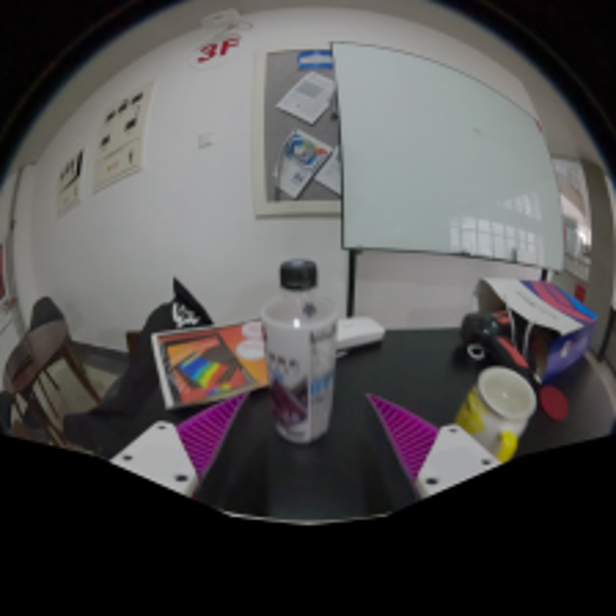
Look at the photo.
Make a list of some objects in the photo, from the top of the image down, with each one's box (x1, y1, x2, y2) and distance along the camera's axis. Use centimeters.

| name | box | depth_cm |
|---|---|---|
| clear plastic bottle | [261, 258, 338, 443] | 17.8 |
| white plastic device | [336, 316, 385, 349] | 39.9 |
| colorful picture book | [151, 319, 270, 407] | 34.5 |
| white plastic device | [110, 421, 198, 495] | 6.8 |
| white plastic device | [415, 424, 500, 498] | 6.9 |

